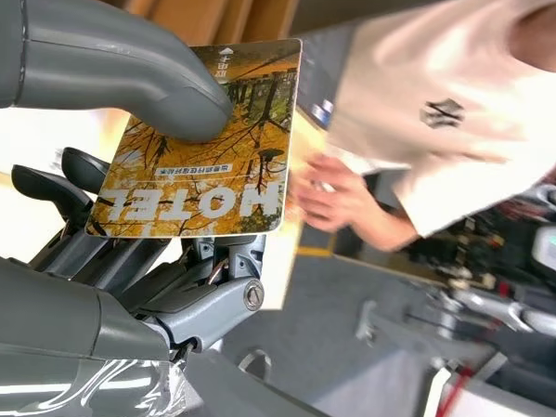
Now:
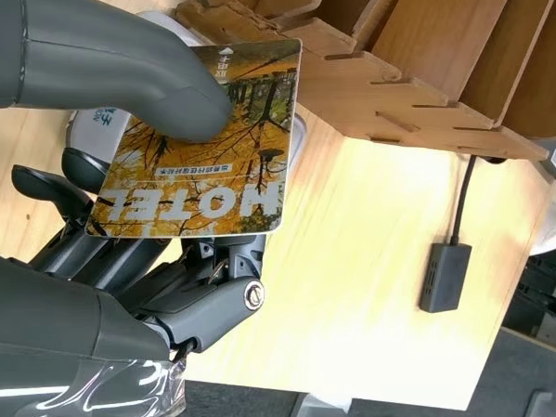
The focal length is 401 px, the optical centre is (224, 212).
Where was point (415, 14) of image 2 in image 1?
[190, 19]
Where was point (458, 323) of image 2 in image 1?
[283, 251]
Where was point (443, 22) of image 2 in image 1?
[208, 26]
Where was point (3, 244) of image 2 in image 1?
out of view
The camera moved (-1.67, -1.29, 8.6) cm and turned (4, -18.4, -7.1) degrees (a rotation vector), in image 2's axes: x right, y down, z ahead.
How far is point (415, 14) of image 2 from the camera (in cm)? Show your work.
Match in image 1: (190, 19)
Lens distortion: small
With the camera's turn undone = (190, 19) rotated by (-4, 18.4, 7.1) degrees = (342, 52)
Shift in x = 342 - 415 = -73 px
Pixels from centre = 342 - 224 = 118 px
Depth = (focal length * move right - pixels from centre * move ahead) / shift = (401 * (-1.67) - 118 * 8.6) / (-73) = (-669.67 - 1014.8) / (-73) = -1684.47 / (-73) = 23.1 cm
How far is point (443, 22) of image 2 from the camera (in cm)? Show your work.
Match in image 1: (208, 26)
Lens distortion: small
With the camera's turn undone = (208, 26) rotated by (-4, 18.4, 7.1) degrees = (360, 59)
Shift in x = 360 - 443 = -83 px
Pixels from centre = 360 - 224 = 136 px
Depth = (focal length * move right - pixels from centre * move ahead) / shift = (401 * (-1.67) - 136 * 8.6) / (-83) = (-669.67 - 1169.6) / (-83) = -1839.27 / (-83) = 22.2 cm
